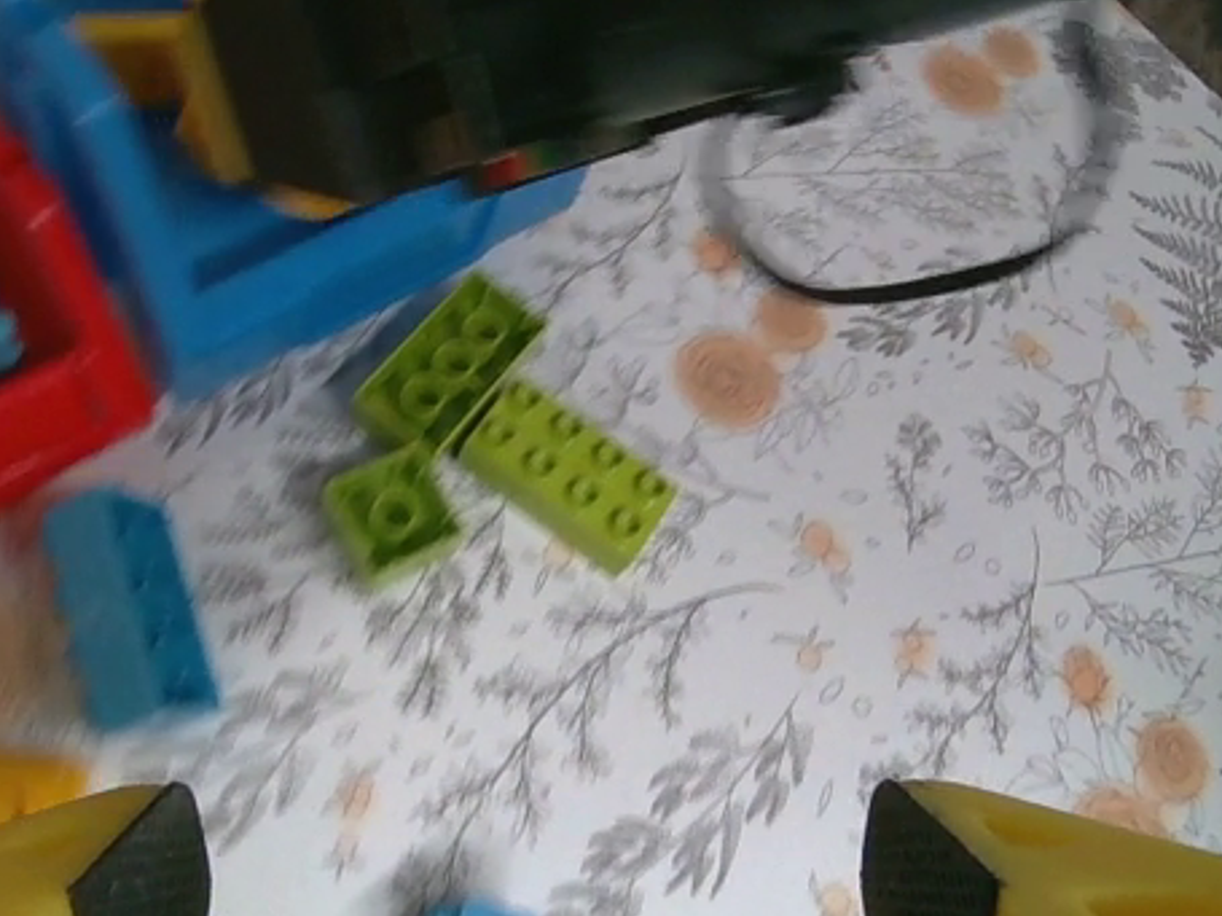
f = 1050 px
> gripper aperture needed for the small green brick at (533, 449)?
3.4 centimeters
> Could you tell me the width of the blue brick at (124, 608)?
3.4 centimeters
> Now find how far the blue brick at (124, 608) is from the small green brick at (533, 449).
12.8 centimeters
> Tell which is farther away: the small green brick at (533, 449) or the blue brick at (124, 608).
the small green brick
